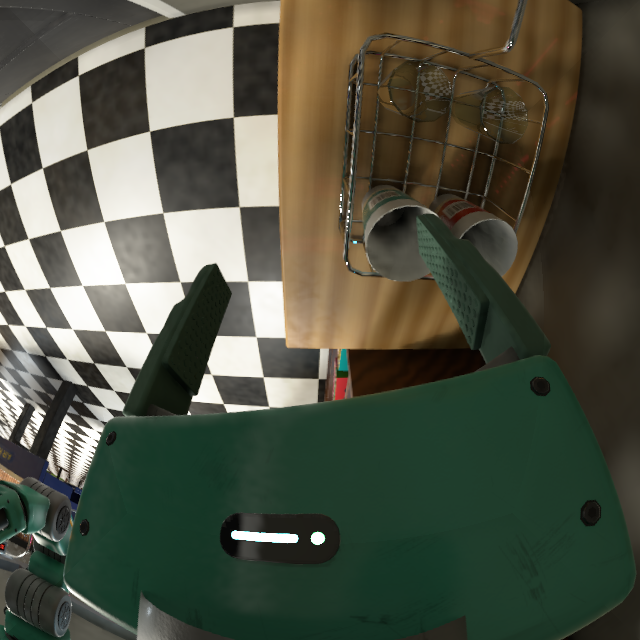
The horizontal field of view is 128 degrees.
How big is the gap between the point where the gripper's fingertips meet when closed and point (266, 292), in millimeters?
848

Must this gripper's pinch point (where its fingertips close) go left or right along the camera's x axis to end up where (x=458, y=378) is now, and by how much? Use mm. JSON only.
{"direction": "right", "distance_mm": 27}

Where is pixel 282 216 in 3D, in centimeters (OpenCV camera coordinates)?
(-4.9, -13.6, 35.5)

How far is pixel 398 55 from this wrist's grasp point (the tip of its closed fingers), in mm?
282

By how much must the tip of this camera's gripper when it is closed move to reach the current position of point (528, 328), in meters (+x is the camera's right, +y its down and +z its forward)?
(0.057, 0.035, -0.080)

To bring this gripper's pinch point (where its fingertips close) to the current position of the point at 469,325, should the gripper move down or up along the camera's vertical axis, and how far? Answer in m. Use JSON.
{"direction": "down", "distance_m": 0.035}

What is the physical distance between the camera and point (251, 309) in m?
1.018

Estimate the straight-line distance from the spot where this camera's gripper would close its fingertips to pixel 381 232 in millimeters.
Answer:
231

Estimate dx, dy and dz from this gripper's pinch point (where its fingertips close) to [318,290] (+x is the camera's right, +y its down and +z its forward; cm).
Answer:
(-0.1, -1.2, 29.3)

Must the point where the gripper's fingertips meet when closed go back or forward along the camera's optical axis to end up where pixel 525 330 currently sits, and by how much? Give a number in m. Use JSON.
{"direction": "back", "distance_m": 0.080}

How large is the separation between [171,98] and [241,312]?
76.1 cm

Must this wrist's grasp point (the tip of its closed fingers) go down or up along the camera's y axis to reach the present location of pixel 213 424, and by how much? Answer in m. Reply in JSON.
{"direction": "down", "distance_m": 0.054}

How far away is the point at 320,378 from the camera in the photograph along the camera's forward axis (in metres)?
1.292

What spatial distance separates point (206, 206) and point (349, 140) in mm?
607

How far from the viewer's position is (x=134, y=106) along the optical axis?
51.9 cm

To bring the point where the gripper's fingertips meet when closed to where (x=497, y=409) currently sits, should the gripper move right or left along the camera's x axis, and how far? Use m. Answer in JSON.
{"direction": "right", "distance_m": 0.031}

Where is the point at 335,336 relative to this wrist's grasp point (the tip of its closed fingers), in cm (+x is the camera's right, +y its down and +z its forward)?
(2.9, 6.2, 35.9)

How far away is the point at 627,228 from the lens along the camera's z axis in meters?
0.200

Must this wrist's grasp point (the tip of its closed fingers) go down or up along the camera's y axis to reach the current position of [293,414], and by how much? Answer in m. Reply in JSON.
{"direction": "down", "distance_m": 0.050}

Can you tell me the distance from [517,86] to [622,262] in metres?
0.267
